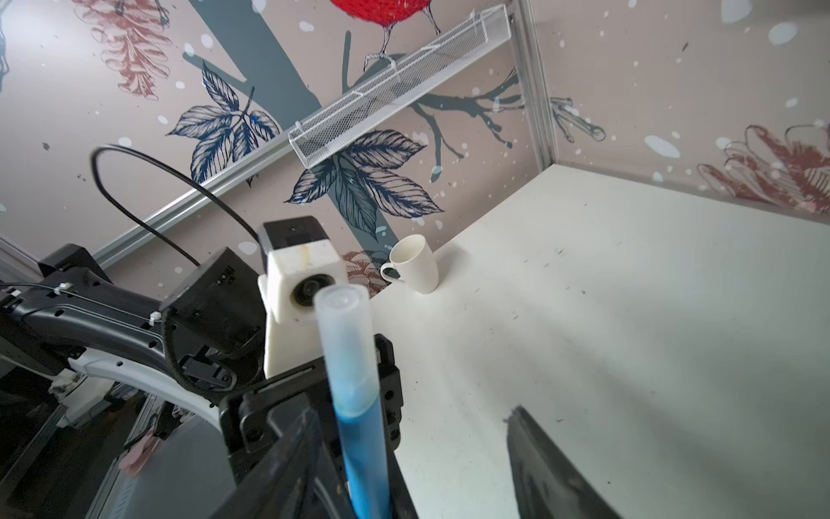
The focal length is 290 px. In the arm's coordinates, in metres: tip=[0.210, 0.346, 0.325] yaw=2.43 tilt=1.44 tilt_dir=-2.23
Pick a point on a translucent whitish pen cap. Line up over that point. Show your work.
Translucent whitish pen cap: pixel (341, 301)
Spot straight below the gripper: (414, 422)
Gap right in the picture ≈ -0.003 m
Gap up in the picture ≈ 0.009 m
Picture right, in the arm's axes = (cos(yaw), sin(yaw)) = (cos(2.43), sin(2.43)) = (-0.757, 0.653)
Picture up, in the arm's axes = (-sin(yaw), cos(yaw)) = (-0.653, -0.757)
Move = gap right × picture right + gap up × picture up = -0.003 × (-0.757, 0.653) + 0.009 × (-0.653, -0.757) = (-0.004, -0.009) m
New position = tip + move = (0.210, 0.346) + (-0.004, -0.009) = (0.206, 0.337) m
Distance to move = √((-0.004)² + (-0.009)²) = 0.010 m
Lined up already (within 0.02 m)? 0.010 < 0.02, so yes
